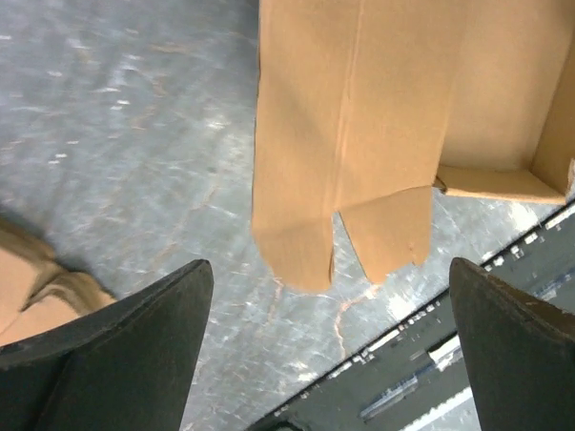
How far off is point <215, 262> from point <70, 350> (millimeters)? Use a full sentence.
Point <70, 350> and point <215, 262> sit about 270 millimeters from each other.
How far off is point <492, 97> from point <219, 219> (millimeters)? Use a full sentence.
Point <219, 219> and point <492, 97> sit about 225 millimeters from each other.
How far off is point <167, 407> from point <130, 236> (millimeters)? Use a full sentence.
Point <130, 236> and point <167, 407> sit about 243 millimeters from each other.
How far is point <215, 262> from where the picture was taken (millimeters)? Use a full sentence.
The picture puts point <215, 262> at a depth of 345 millimeters.
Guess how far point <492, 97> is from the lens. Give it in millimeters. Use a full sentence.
Looking through the camera, point <492, 97> is about 287 millimeters away.
